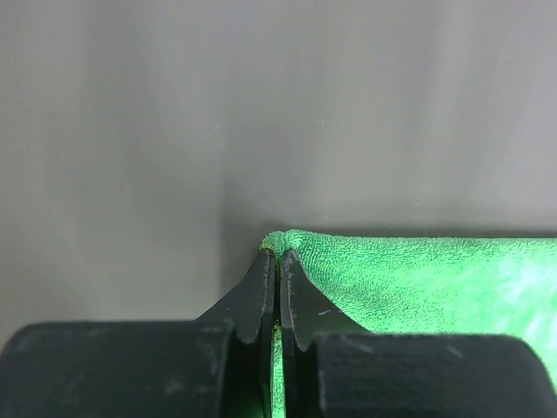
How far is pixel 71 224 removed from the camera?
0.417 feet

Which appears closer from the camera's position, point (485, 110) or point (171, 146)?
point (171, 146)

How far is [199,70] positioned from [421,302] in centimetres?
13.8

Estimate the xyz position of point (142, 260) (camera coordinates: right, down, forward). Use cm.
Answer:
(-5.1, 1.9, 13.8)

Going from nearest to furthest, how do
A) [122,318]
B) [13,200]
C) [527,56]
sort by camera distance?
[13,200]
[122,318]
[527,56]

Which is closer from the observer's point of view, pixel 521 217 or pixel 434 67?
pixel 434 67

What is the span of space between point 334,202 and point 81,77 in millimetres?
103

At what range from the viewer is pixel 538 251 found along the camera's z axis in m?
0.183

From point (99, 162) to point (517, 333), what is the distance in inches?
8.54

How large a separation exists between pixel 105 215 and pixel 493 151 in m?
0.173

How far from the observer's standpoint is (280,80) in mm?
137

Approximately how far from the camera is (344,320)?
7.8 cm

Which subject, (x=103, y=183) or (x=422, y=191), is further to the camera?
(x=422, y=191)

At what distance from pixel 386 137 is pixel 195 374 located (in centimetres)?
14.3

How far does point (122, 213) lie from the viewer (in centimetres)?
13.1

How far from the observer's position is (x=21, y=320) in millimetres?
130

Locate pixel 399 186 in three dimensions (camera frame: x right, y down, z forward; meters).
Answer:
(0.054, -0.010, 0.164)

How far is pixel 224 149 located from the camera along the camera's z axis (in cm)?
13.7

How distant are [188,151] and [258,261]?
47mm

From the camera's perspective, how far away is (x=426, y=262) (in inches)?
6.49

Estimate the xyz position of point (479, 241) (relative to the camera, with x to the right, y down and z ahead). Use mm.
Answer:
(95, 15, 173)

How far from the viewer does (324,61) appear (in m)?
0.140

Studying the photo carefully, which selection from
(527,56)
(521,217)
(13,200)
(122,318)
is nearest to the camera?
(13,200)
